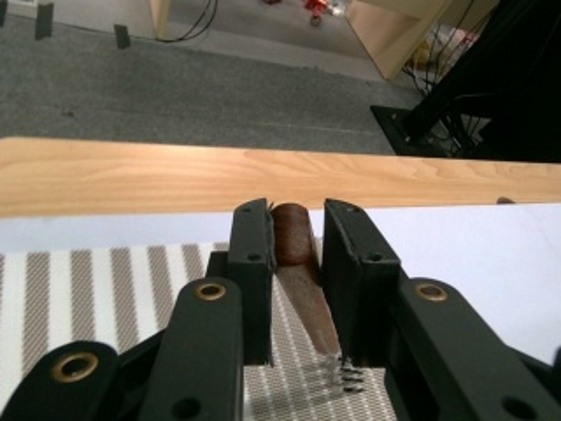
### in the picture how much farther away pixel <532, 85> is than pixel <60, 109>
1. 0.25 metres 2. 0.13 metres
1

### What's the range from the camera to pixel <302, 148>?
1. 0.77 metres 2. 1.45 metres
2

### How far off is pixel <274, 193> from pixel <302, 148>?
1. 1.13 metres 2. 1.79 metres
1

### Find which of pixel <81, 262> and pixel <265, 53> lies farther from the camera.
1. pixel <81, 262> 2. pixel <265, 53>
2

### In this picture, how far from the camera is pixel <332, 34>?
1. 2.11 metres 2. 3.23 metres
1

